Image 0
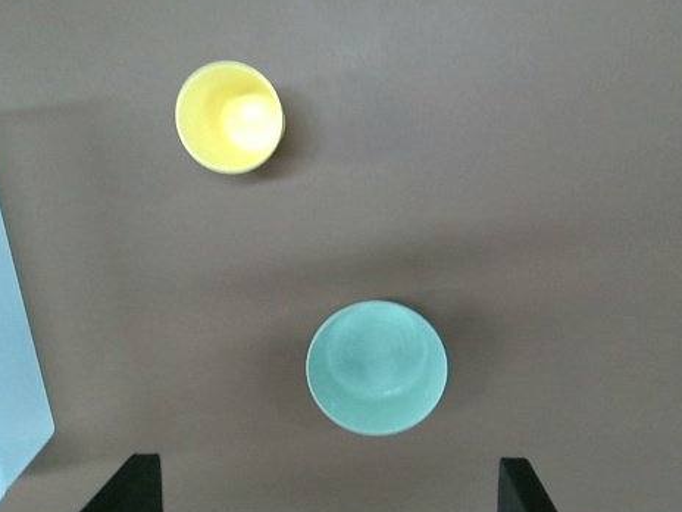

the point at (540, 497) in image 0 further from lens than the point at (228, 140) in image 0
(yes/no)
No
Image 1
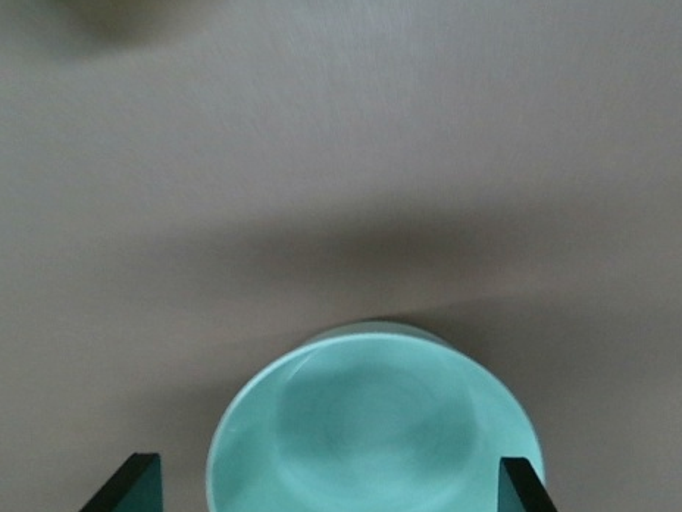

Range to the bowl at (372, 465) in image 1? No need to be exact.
0.26 m
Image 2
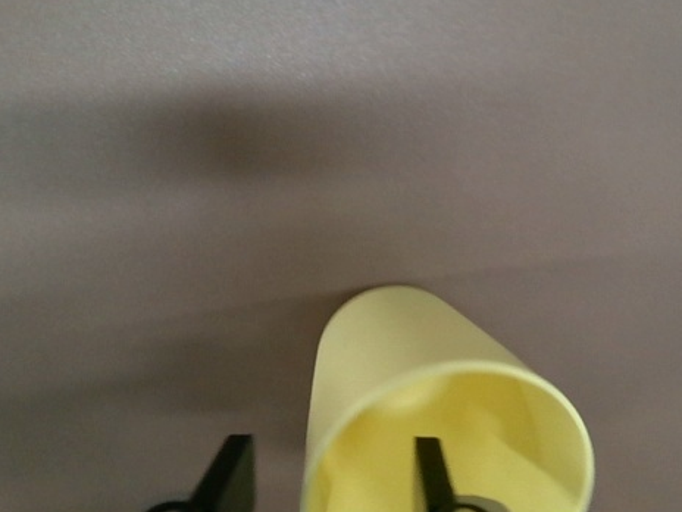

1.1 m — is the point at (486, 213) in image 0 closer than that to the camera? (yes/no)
Yes
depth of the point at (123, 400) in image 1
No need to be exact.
0.25 m
